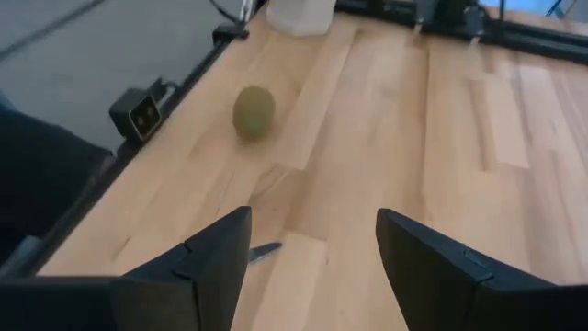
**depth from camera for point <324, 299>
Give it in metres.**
0.269 m

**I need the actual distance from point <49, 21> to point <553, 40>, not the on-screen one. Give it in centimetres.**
259.4 cm

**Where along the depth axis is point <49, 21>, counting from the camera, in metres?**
1.932 m

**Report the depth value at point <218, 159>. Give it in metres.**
0.357 m

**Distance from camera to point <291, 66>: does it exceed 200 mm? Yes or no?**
yes

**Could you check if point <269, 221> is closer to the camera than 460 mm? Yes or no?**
yes

